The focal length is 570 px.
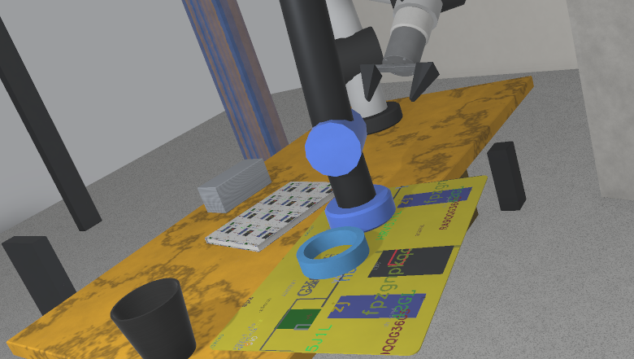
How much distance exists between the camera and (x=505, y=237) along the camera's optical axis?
2077 millimetres

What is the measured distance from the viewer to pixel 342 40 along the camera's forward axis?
1264 mm

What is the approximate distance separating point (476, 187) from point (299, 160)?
0.523 metres

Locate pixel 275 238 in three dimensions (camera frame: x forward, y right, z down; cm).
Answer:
(91.5, -6.7, 9.5)

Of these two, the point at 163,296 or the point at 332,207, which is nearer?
the point at 163,296

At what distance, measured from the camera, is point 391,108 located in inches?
51.31

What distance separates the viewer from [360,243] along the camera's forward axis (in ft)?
2.446

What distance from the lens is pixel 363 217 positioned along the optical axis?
0.817 meters

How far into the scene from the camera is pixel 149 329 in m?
0.635

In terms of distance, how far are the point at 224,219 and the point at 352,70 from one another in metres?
0.442

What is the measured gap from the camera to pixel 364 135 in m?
0.836

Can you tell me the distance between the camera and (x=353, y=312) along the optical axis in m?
0.647

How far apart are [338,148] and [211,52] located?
59.67 inches

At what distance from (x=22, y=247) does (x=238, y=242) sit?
197.2cm

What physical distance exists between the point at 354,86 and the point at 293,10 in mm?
554

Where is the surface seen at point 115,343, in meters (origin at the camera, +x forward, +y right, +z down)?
(0.768, -0.273, 0.221)

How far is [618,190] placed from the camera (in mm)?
2047

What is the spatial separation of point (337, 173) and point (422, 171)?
0.760ft

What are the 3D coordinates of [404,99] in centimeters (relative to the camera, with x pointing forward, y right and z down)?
(148.9, 22.8, -20.8)
